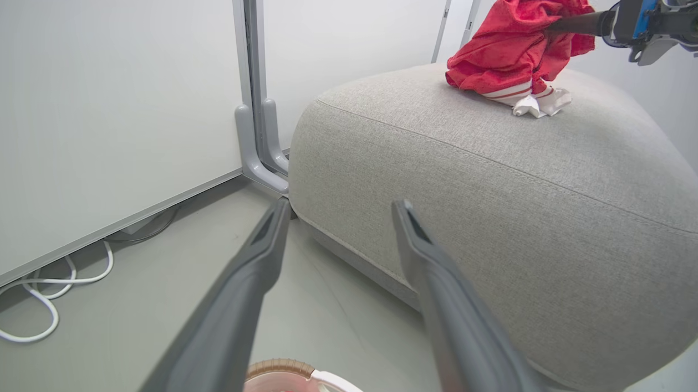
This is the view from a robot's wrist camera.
distance from camera to the spot at x=301, y=242?
Answer:
620 millimetres.
Straight-line distance, the spot at x=124, y=156 to the spot at x=225, y=114?
Answer:
216 millimetres.
how far away is the spot at x=155, y=323 from the camera in this shot
Answer:
445 millimetres.
The spot at x=124, y=156 or the spot at x=194, y=252, farther from camera?
Answer:
The spot at x=194, y=252.
